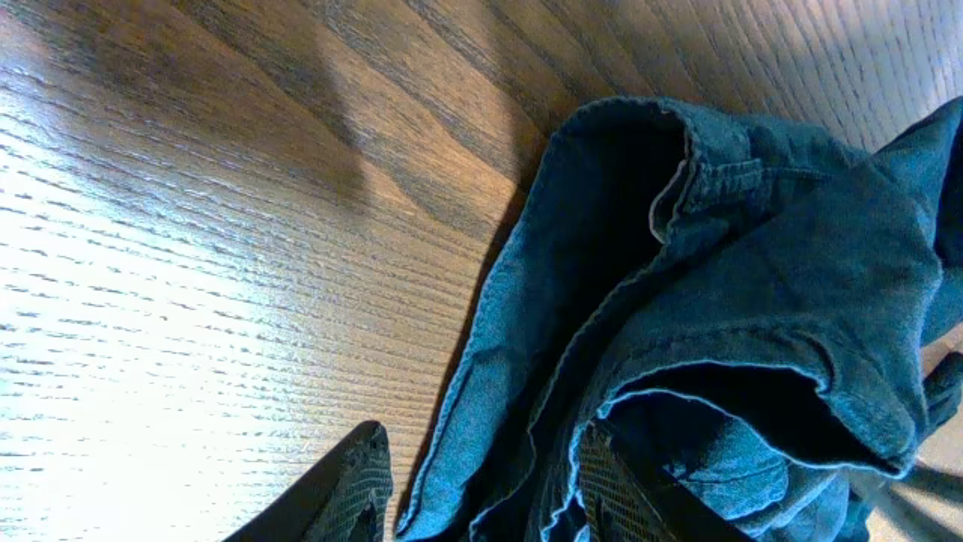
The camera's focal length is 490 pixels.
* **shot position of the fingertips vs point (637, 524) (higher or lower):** higher
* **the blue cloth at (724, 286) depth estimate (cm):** 13
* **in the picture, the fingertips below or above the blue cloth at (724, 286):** below
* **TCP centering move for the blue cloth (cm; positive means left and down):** [-6, -1]
